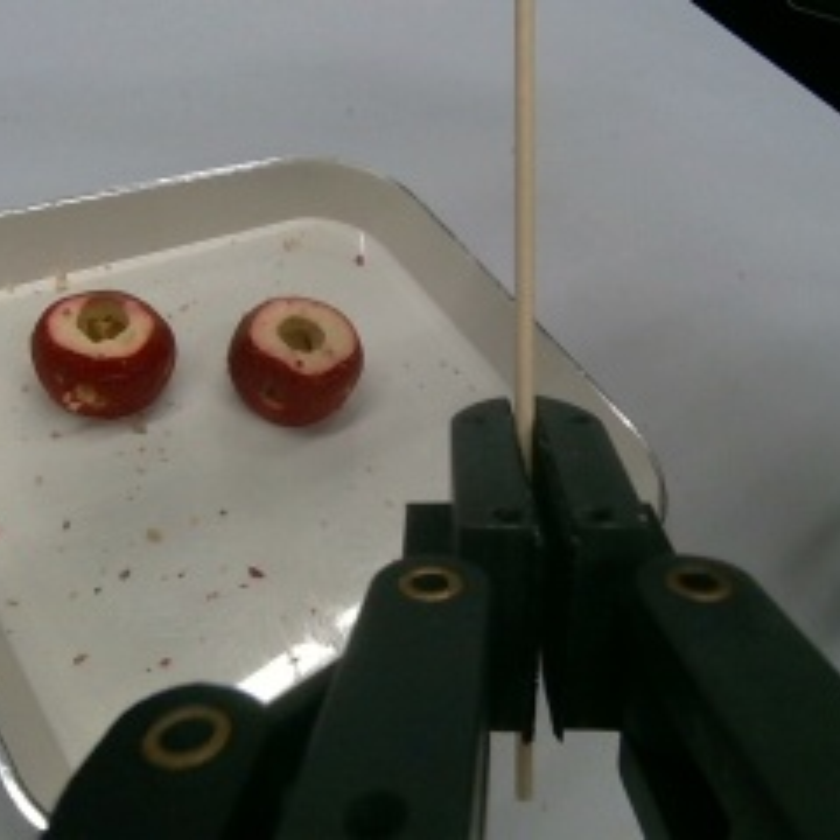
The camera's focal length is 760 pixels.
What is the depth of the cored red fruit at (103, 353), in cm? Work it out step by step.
Real size ~ 2.9 cm
Endpoints: (103, 292), (103, 418)
Size in pixels = 418 - 292 = 126 px
Distance from the camera = focal length * real size / size in pixels = 760 * 2.9 / 126 = 17.5 cm
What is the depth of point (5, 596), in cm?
14.2
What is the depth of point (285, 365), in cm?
17.0
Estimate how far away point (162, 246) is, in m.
0.207
